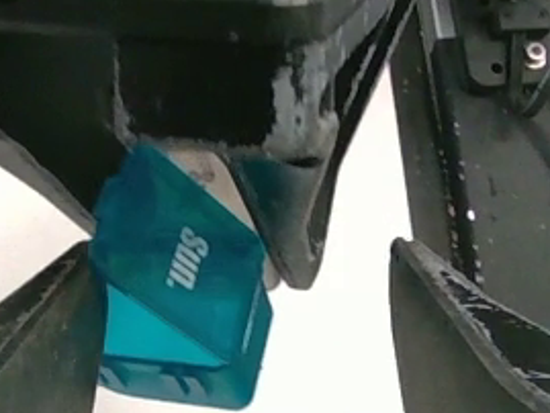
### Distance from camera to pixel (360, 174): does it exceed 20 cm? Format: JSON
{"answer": true}

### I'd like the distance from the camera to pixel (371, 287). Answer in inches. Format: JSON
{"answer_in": 15.7}

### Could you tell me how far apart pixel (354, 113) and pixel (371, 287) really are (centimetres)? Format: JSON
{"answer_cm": 22.9}

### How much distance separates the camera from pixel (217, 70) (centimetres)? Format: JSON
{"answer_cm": 8.2}

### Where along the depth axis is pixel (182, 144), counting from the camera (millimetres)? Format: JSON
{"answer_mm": 87}

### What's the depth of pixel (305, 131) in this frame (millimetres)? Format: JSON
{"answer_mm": 83}

